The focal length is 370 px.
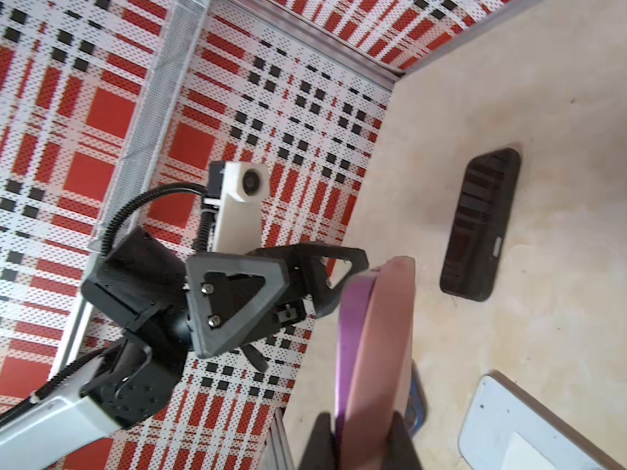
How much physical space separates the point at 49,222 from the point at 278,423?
56.8cm

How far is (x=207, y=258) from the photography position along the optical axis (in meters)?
0.261

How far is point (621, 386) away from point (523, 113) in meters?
0.261

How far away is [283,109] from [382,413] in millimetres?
762

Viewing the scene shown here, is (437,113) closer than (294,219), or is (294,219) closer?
(437,113)

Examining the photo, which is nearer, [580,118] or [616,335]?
[616,335]

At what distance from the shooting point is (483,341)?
0.333 meters

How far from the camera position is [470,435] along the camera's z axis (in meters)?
0.312

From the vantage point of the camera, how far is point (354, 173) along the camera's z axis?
0.828m

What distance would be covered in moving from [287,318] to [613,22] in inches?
14.85

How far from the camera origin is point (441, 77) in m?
0.568

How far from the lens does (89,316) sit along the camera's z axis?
71.8 centimetres

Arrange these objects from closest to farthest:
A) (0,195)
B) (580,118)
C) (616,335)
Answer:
(616,335)
(580,118)
(0,195)

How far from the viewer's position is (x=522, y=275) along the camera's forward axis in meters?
0.309

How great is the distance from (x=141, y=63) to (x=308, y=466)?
78.1 centimetres

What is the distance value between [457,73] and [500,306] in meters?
0.348

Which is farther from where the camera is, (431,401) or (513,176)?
(431,401)

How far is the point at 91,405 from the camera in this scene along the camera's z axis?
0.353m

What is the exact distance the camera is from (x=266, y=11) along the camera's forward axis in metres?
0.725

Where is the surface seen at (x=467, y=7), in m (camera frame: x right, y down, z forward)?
(0.238, -0.329, 0.542)

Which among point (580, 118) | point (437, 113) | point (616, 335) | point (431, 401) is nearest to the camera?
point (616, 335)

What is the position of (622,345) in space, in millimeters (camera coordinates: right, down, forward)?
(200, 67, 221)

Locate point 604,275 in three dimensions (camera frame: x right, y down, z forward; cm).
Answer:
(20.6, 2.7, 24.3)
